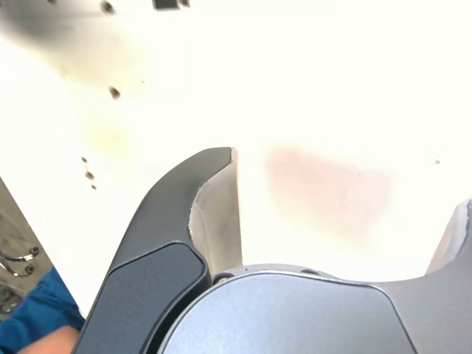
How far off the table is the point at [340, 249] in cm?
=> 0.0 cm
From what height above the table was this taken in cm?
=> 21.3 cm
